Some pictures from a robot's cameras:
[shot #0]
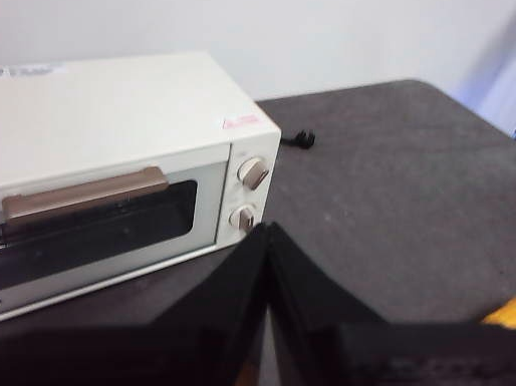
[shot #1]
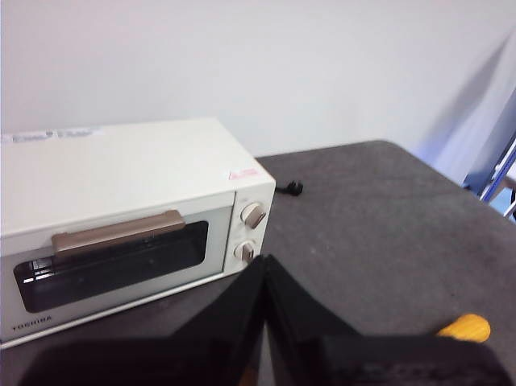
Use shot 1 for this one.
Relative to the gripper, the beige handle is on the left.
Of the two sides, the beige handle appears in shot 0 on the left.
